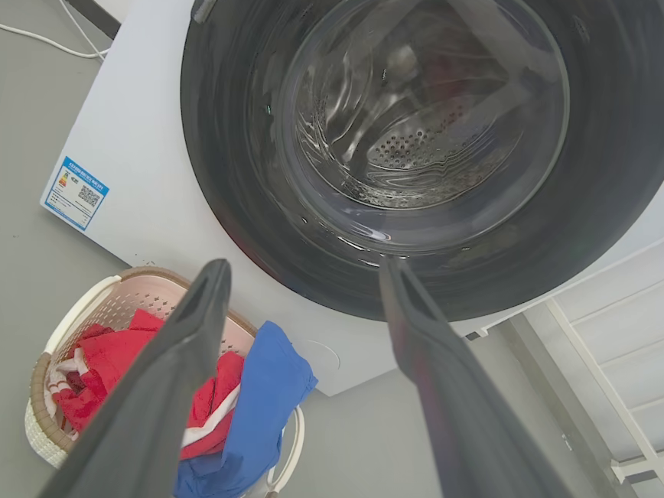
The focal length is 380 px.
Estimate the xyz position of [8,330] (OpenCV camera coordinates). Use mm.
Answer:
(-408, 104, 454)

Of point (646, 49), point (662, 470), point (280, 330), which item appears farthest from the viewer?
point (662, 470)

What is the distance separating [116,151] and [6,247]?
0.727 feet

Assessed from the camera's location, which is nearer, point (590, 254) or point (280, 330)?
point (590, 254)

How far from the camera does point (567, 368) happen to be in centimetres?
179.6

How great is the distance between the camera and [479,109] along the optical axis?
40.9 cm

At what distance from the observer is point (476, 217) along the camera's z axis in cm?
46.9

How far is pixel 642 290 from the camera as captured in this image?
1.614 metres

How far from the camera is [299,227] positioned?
469 millimetres

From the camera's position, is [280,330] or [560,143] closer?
[560,143]

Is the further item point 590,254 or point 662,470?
point 662,470

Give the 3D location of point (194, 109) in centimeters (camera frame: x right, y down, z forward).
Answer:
(-14.4, -14.7, 38.5)

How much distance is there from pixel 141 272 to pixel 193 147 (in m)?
0.173

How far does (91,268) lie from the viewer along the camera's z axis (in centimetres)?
57.0

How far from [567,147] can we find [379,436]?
0.689 meters

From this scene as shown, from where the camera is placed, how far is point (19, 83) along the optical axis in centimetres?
66.1

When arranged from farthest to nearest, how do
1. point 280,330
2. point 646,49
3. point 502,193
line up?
point 280,330, point 502,193, point 646,49

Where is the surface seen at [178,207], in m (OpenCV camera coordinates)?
(-0.210, -0.056, 0.507)

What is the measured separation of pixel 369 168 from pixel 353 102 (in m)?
0.086

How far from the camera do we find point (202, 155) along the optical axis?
41.5cm

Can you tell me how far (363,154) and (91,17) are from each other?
907 millimetres

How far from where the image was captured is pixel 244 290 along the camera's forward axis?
581 mm

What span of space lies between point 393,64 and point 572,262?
0.297 meters
